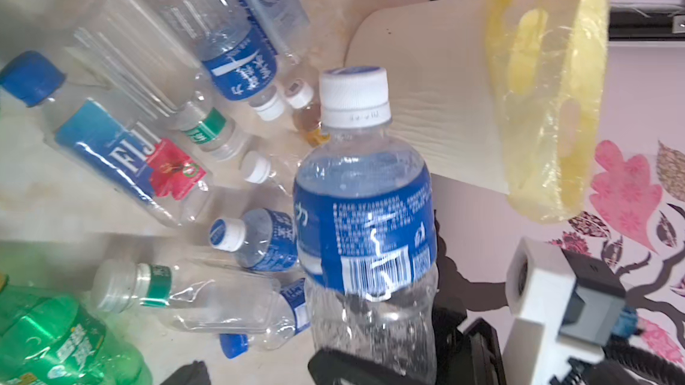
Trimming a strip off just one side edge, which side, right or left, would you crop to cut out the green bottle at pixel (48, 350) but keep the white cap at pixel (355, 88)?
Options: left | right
left
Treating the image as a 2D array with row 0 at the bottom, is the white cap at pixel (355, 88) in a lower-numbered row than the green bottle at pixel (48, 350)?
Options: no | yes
no
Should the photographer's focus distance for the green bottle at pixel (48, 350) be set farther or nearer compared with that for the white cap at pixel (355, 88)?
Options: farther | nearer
farther
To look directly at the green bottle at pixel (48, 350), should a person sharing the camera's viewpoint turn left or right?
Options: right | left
left
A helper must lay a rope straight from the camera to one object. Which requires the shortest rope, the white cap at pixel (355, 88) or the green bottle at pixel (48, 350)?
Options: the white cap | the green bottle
the white cap
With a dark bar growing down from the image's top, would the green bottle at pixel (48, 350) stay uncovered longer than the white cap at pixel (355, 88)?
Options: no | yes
yes
